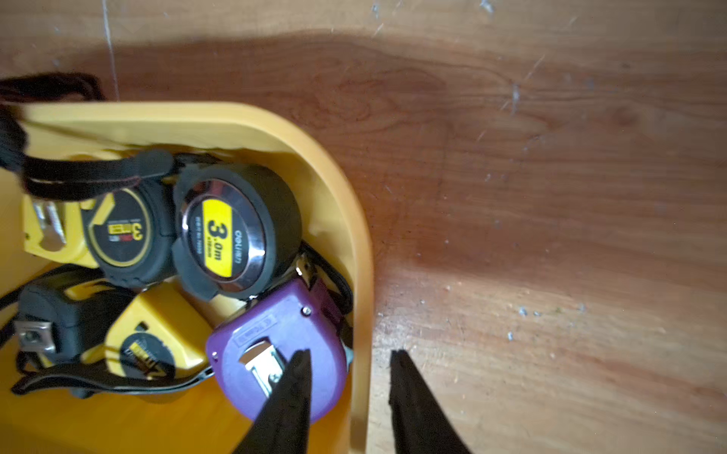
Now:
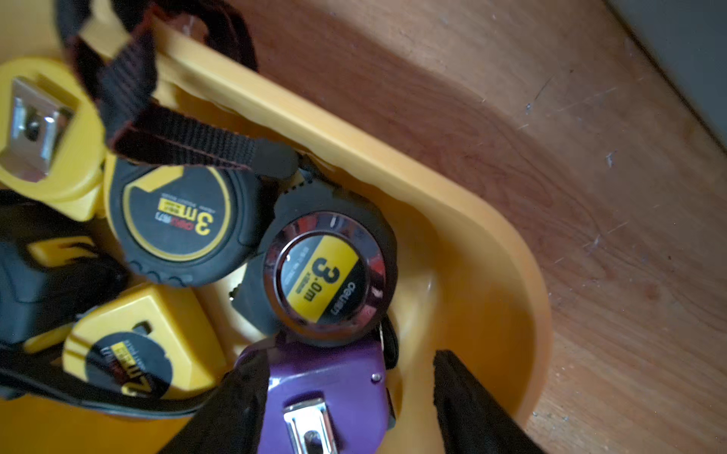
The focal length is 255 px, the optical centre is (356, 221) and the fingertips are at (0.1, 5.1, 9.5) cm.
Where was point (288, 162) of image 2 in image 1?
[162, 159]
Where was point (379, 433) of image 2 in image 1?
[329, 363]
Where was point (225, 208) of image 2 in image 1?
[144, 214]
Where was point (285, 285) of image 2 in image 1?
[200, 255]
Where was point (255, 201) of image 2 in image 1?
[163, 200]
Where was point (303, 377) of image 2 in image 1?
[247, 328]
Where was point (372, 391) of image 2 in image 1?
[308, 324]
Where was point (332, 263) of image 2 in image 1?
[218, 221]
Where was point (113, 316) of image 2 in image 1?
[123, 324]
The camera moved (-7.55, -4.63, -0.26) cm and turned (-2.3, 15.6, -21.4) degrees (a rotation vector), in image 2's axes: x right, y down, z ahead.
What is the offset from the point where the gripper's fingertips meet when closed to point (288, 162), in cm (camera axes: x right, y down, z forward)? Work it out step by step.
Same point in image 1: (162, 159)
Lens distortion: small
Corrected for the turn = (162, 159) rotated by (2.3, -15.6, 21.4) degrees = (72, 25)
Parallax in x = 72 - 288 = -216 px
Pixels from centre = 72 - 356 = -284 px
Depth = (focal length * move right - pixels from centre * move ahead) / parallax = (255 * (-7.55) - (-284) * (-0.26)) / (-216) = (-1925.25 - 73.84) / (-216) = -1999.09 / (-216) = 9.3 cm
Right of the camera = (x - centre x) * depth / focal length = (288 - 356) * 9.3 / 255 = -2.5 cm
Down from the camera = (y - centre y) * depth / focal length = (162 - 221) * 9.3 / 255 = -2.2 cm
From the fingertips = (right, down, depth) - fingertips = (-2.5, -2.2, 9.3) - (0.1, 5.1, 9.5) = (-2.6, -7.3, -0.2) cm
Would the fingertips close on that exact spot? no
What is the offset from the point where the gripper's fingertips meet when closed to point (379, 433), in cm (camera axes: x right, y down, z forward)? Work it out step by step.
Same point in image 1: (329, 363)
Lens distortion: small
Corrected for the turn = (329, 363) rotated by (2.3, -15.6, 21.4) degrees = (204, 329)
Parallax in x = 204 - 379 = -175 px
Pixels from centre = 204 - 356 = -152 px
Depth = (focal length * move right - pixels from centre * move ahead) / parallax = (255 * (-7.55) - (-152) * (-0.26)) / (-175) = (-1925.25 - 39.52) / (-175) = -1964.77 / (-175) = 11.2 cm
Right of the camera: about 1.0 cm
Down from the camera: about 8.7 cm
From the fingertips = (right, down, depth) - fingertips = (1.0, 8.7, 11.2) - (0.1, 5.1, 9.5) = (0.9, 3.6, 1.7) cm
Would the fingertips close on that exact spot? no
